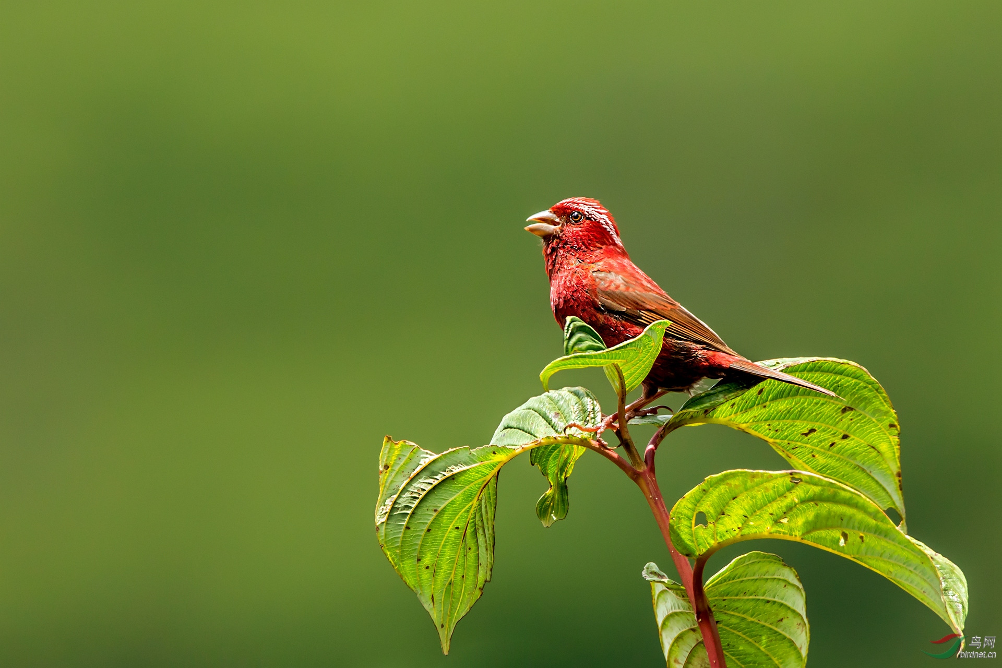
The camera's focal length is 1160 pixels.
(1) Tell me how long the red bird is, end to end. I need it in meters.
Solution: 0.15 m.
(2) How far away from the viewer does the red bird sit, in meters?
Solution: 0.50 m.
